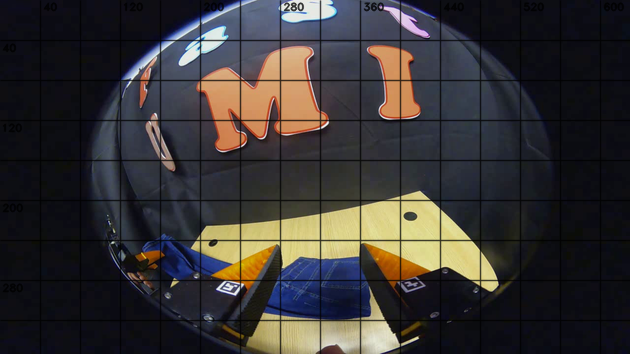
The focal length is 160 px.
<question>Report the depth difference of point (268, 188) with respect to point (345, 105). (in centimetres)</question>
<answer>15.5 cm</answer>
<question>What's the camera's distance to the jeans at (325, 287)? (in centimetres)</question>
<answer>31.0 cm</answer>
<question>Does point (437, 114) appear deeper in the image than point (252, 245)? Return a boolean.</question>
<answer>false</answer>
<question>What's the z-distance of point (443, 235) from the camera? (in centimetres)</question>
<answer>38.0 cm</answer>
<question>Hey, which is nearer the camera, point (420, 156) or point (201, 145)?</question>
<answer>point (201, 145)</answer>
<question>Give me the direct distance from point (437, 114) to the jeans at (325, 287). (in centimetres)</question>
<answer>73.4 cm</answer>
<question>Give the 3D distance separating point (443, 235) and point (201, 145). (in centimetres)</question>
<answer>90.1 cm</answer>
